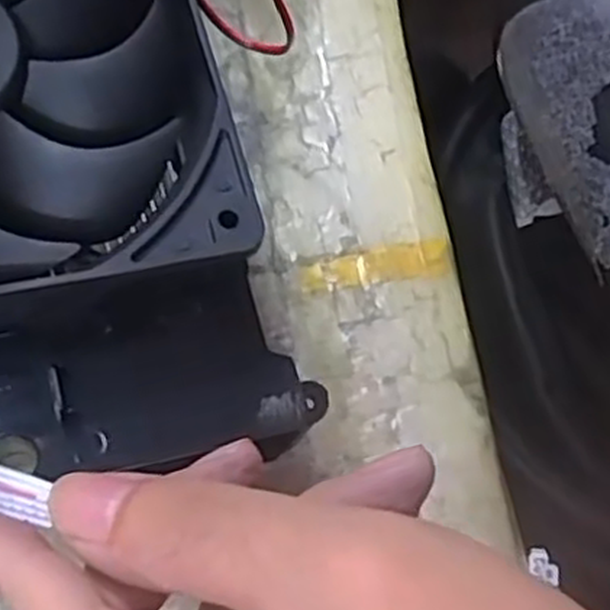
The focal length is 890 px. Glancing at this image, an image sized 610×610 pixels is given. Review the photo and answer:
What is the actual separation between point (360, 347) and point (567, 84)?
0.09 m

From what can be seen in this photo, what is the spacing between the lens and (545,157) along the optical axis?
0.26 m

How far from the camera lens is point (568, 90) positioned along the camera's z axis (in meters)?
0.25

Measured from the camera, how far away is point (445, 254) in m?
0.28

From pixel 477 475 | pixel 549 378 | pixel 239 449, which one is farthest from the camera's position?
pixel 549 378

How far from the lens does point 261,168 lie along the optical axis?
10.89 inches

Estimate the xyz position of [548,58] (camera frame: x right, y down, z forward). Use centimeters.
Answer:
(6.7, -6.8, 25.3)

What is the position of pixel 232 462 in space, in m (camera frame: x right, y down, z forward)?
(-0.015, 0.032, 0.176)

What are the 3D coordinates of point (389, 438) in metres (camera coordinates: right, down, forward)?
(0.023, 0.038, 0.253)

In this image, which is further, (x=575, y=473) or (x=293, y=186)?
(x=575, y=473)

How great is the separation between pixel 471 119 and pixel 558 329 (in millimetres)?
122

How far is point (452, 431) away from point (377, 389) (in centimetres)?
2.4

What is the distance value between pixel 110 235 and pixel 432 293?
0.11 meters

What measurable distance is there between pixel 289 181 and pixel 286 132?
0.02 meters

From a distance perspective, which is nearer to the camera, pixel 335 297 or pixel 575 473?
pixel 335 297

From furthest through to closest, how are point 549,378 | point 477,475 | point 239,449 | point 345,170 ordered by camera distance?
point 549,378
point 345,170
point 477,475
point 239,449

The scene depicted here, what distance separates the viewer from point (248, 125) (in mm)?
282

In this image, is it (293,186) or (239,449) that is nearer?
(239,449)

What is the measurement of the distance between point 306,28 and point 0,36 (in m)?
0.13

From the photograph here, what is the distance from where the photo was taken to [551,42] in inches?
9.91

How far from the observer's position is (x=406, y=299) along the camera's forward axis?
268 mm

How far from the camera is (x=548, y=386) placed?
0.32m

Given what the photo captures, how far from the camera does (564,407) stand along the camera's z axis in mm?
319
